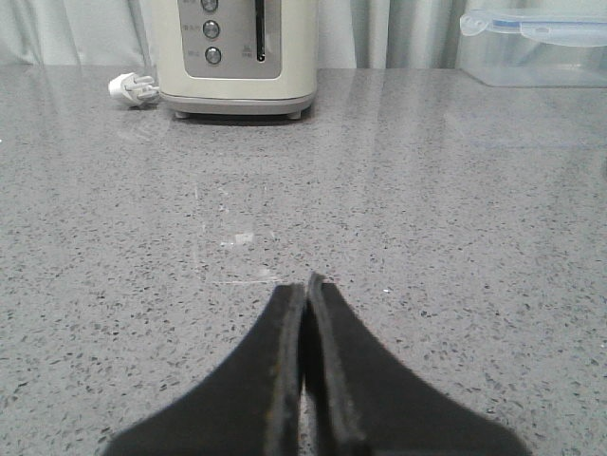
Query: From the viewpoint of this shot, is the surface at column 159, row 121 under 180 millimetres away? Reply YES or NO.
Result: NO
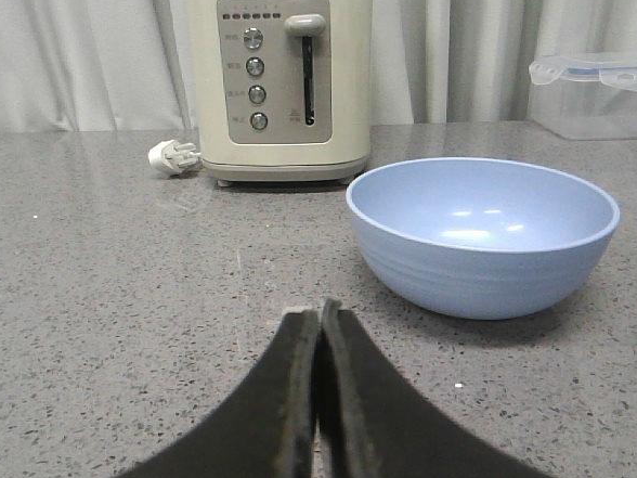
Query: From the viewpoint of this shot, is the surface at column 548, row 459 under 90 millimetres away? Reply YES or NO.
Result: NO
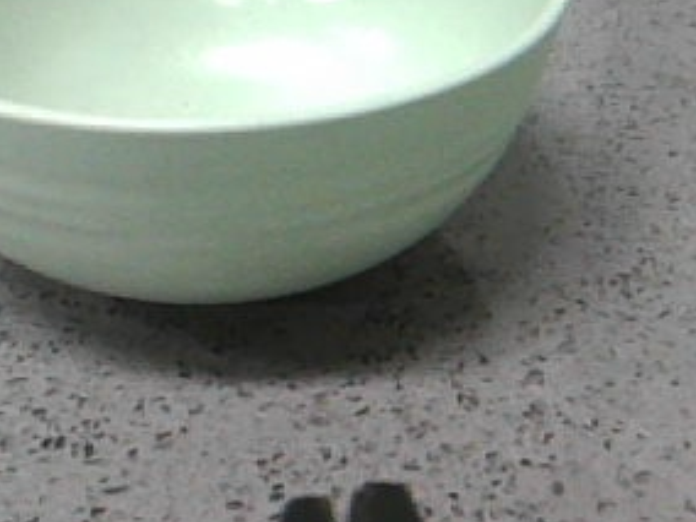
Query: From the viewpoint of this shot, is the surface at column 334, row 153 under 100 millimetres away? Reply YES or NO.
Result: NO
